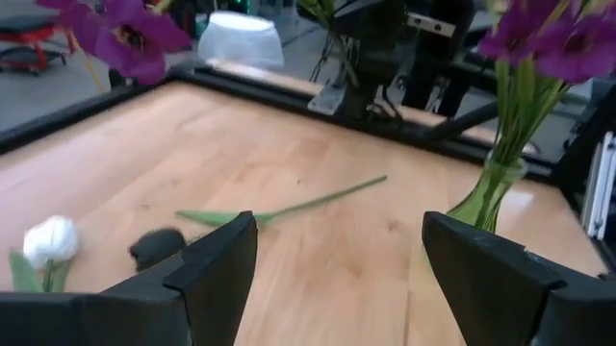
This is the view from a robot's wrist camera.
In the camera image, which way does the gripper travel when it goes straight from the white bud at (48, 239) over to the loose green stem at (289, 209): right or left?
Right.

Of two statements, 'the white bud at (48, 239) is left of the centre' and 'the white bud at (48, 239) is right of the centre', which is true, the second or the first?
The first.

